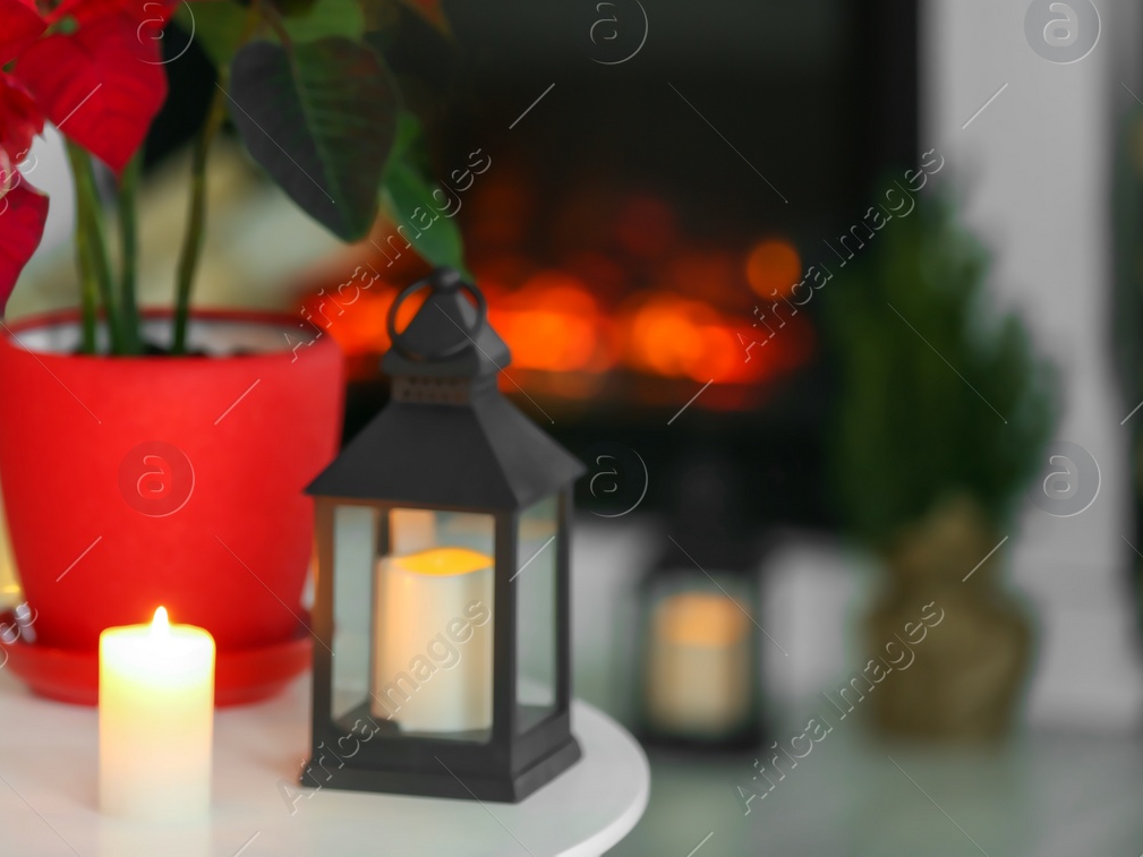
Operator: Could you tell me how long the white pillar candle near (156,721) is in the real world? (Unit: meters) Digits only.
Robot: 0.09
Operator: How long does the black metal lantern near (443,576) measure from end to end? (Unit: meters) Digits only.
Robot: 0.23
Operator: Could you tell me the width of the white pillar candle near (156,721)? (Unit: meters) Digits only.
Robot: 0.05
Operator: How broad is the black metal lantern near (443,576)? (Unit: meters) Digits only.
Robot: 0.11
